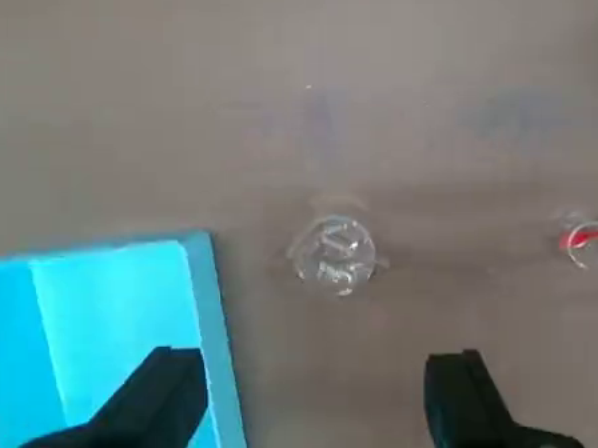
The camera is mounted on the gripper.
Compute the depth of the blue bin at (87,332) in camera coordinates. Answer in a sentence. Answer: It's roughly 0.663 meters from the lens.
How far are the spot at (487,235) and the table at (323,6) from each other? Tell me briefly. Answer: About 0.311 meters, straight-line.
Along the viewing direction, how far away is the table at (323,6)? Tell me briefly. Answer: Around 0.543 meters.
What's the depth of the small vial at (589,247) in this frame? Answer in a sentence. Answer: Its depth is about 0.549 meters.
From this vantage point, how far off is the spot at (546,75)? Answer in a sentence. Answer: It's about 0.522 meters away.
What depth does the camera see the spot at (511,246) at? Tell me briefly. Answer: Around 0.565 meters.
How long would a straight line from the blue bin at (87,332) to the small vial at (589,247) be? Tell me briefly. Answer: Just about 0.601 meters.
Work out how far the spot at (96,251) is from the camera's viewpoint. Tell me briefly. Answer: Maybe 0.603 meters.
